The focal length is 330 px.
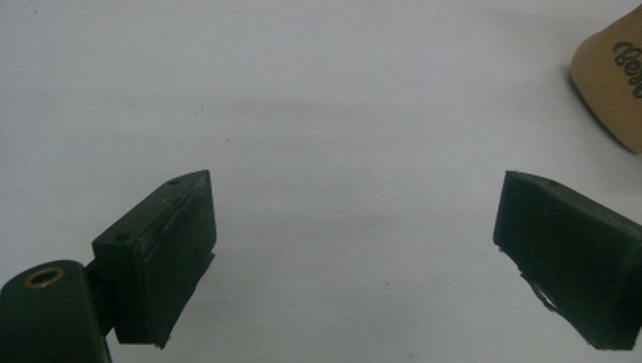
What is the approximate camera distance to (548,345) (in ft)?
0.406

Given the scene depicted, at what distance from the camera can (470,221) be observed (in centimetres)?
14.6

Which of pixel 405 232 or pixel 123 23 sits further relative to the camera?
pixel 123 23

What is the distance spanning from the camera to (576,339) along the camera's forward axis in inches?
5.00

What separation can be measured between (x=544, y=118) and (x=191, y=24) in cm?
20.8

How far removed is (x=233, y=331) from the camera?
111mm

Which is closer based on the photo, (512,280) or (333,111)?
(512,280)

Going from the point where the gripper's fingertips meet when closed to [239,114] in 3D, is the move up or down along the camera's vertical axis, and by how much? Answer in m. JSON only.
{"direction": "up", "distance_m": 0.034}

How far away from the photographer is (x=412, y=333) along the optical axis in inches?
4.67

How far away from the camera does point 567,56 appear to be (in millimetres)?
224

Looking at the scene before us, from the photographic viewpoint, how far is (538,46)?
22.5 cm

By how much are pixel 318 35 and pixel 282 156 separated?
0.295 ft

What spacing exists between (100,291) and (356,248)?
90 mm

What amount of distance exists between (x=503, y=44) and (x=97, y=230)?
0.253 metres

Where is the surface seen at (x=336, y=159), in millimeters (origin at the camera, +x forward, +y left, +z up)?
(152, -7, 10)

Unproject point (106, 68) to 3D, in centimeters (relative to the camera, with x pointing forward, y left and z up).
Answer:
(15.9, 10.5, 5.5)

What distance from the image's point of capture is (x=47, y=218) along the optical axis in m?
0.121

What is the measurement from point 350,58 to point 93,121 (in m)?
0.133

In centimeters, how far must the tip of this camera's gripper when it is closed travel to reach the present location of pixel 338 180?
3.5

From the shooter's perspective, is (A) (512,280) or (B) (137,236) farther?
(A) (512,280)

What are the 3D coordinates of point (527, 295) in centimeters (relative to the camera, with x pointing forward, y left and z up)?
(13.3, -8.4, -4.6)

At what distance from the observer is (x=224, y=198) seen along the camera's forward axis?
135 mm

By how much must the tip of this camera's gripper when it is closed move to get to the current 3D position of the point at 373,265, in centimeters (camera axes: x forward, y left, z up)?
(1.8, -1.1, -3.1)

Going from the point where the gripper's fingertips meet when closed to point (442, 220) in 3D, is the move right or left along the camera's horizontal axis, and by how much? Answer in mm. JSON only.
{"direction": "right", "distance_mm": 44}

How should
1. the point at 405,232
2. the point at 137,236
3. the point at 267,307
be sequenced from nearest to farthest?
the point at 137,236 → the point at 267,307 → the point at 405,232

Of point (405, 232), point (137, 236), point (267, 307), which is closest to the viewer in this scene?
point (137, 236)

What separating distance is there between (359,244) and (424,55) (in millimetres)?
132
